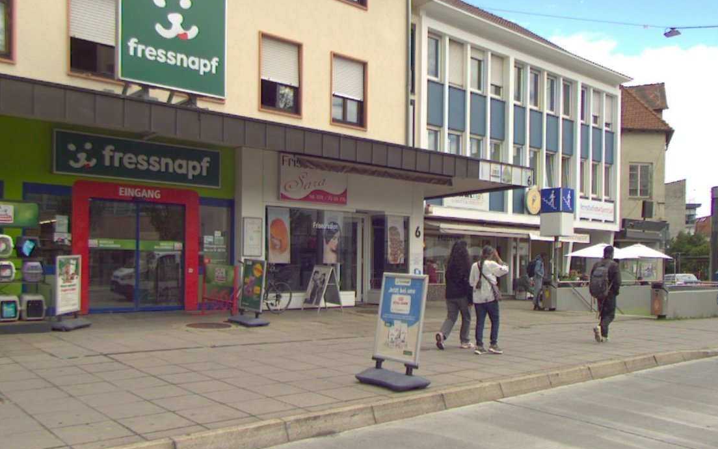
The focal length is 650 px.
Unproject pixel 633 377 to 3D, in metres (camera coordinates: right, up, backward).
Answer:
(3.63, -1.95, -8.65)

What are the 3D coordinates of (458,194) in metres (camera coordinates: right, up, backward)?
(3.53, 1.00, -23.39)

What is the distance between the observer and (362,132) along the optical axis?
16.7 meters

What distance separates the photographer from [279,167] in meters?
14.4

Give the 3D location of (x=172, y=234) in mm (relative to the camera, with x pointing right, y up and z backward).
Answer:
(-4772, -241, -16290)

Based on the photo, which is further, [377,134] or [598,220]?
[598,220]

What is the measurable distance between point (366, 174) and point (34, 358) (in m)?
10.1

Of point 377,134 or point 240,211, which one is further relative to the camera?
point 377,134

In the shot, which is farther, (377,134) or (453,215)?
(453,215)

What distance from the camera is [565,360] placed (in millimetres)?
8821

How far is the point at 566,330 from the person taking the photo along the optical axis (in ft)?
42.7

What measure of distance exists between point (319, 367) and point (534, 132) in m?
21.3

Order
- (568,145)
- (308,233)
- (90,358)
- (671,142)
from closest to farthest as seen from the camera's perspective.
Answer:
(90,358)
(308,233)
(568,145)
(671,142)

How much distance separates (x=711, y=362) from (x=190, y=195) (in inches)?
386

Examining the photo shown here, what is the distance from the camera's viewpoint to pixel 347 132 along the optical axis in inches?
530

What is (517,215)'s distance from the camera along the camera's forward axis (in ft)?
84.0

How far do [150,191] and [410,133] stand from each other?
25.4 feet

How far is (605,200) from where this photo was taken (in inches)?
1191

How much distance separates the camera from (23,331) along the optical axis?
9.69m

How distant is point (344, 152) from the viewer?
13.4m

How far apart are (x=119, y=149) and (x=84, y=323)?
3411 millimetres

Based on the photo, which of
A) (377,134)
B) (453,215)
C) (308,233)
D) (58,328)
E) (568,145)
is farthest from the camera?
(568,145)

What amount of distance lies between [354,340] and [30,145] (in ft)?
21.8
